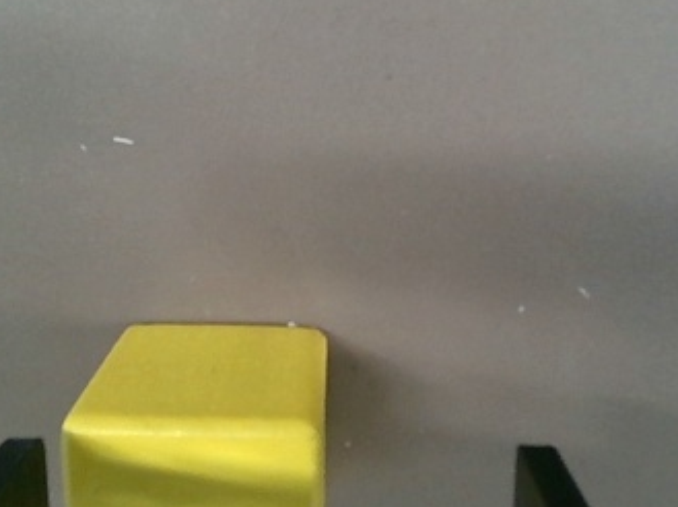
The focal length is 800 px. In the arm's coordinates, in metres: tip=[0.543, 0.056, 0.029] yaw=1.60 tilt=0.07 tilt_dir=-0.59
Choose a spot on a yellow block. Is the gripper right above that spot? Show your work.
Yellow block: at (196, 433)
Going straight down, the gripper lands at: (288, 464)
Error right in the image ~ -0.016 m
Error up in the image ~ 0.013 m
Image right, in the arm's axes = (cos(yaw), sin(yaw)) = (cos(1.60), sin(1.60)) = (-0.029, 1.000)
Image up, in the arm's axes = (-sin(yaw), cos(yaw)) = (-1.000, -0.029)
Move = error right * image right + error up * image up = -0.016 * (-0.029, 1.000) + 0.013 * (-1.000, -0.029) = (-0.013, -0.016) m
Target = tip + move = (0.543, 0.056) + (-0.013, -0.016) = (0.530, 0.040) m
Distance to move = sqrt((-0.013)**2 + (-0.016)**2) = 0.021 m
Lined up (within 0.02 m)? 0.021 >= 0.02, so no
